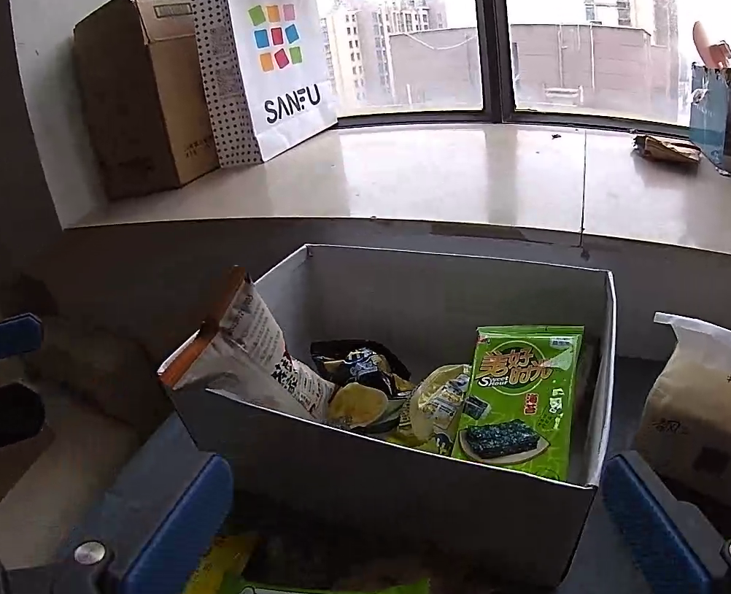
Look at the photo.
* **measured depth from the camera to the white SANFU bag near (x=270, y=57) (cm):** 77.2
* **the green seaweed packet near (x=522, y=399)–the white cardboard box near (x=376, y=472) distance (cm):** 10.6
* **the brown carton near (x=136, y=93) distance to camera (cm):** 67.9
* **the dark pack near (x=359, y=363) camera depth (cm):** 37.5
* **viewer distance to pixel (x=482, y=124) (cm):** 83.0
